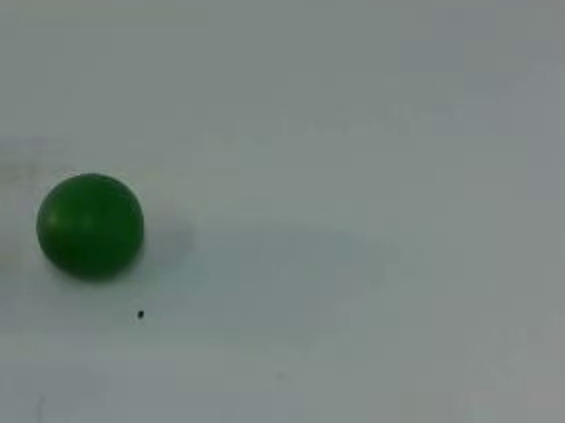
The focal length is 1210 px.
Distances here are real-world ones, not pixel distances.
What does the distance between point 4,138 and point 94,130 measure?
4.2 cm

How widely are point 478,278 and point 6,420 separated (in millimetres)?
200

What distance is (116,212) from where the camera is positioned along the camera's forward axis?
1.590 ft

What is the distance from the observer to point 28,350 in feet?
1.569

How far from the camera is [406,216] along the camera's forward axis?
53.5 centimetres

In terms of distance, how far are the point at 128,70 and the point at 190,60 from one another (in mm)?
31

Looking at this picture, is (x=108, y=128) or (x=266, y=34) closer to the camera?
(x=108, y=128)

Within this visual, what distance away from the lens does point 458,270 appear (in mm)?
514

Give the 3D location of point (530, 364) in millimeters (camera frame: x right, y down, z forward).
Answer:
(95, 60, 482)

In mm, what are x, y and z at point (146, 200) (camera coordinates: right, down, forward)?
(-60, -5, 537)

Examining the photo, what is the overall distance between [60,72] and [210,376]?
197mm

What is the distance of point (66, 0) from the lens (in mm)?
633

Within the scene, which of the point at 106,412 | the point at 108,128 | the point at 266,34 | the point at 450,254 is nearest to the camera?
the point at 106,412

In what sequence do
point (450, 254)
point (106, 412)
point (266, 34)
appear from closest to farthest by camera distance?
1. point (106, 412)
2. point (450, 254)
3. point (266, 34)

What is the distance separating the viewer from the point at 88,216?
1.580ft

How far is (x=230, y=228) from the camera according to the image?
52.6 centimetres

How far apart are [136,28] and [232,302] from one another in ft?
0.609

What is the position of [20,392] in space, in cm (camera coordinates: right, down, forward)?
(-10.2, 7.0, 46.5)

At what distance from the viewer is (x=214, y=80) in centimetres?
59.3

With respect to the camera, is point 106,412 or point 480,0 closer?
point 106,412

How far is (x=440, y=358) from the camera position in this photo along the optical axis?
0.482 metres

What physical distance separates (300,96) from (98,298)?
15.2cm

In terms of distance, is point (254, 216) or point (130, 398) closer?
point (130, 398)
